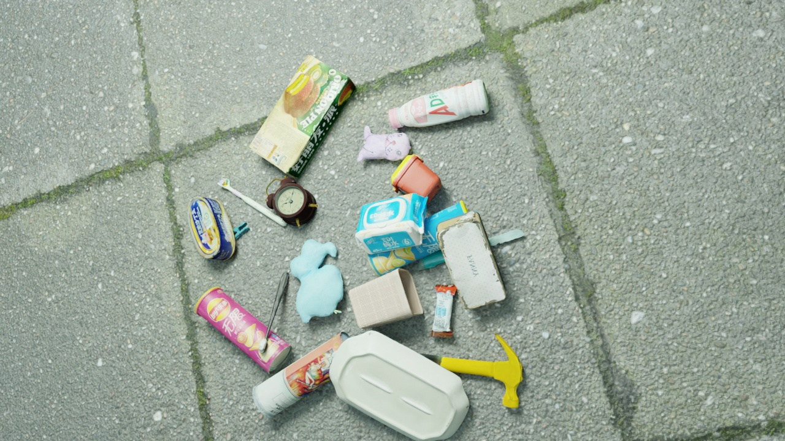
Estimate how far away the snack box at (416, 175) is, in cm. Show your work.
Opposite edges: (398, 166), (434, 195)
Physical size across the line of sight ≈ 9.1 cm
Size in the image = sqrt((434 - 398)^2 + (195 - 166)^2) = 46 px
Focal length ≈ 560 px
Distance from the camera = focal length * physical size / size in the image = 560 * 9.1 / 46 = 110.8 cm
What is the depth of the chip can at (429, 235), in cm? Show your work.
Opposite edges: (373, 270), (468, 210)
Physical size across the line of sight ≈ 21.6 cm
Size in the image = sqrt((468 - 373)^2 + (270 - 210)^2) = 112 px
Distance from the camera = focal length * physical size / size in the image = 560 * 21.6 / 112 = 108.0 cm
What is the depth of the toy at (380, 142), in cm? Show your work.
Opposite edges: (361, 149), (410, 148)
Physical size across the line of sight ≈ 10.2 cm
Size in the image = sqrt((410 - 361)^2 + (149 - 148)^2) = 49 px
Distance from the camera = focal length * physical size / size in the image = 560 * 10.2 / 49 = 116.6 cm
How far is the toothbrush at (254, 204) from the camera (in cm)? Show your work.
Opposite edges: (220, 179), (285, 225)
Physical size across the line of sight ≈ 17.4 cm
Size in the image = sqrt((285 - 220)^2 + (225 - 179)^2) = 80 px
Distance from the camera = focal length * physical size / size in the image = 560 * 17.4 / 80 = 121.8 cm
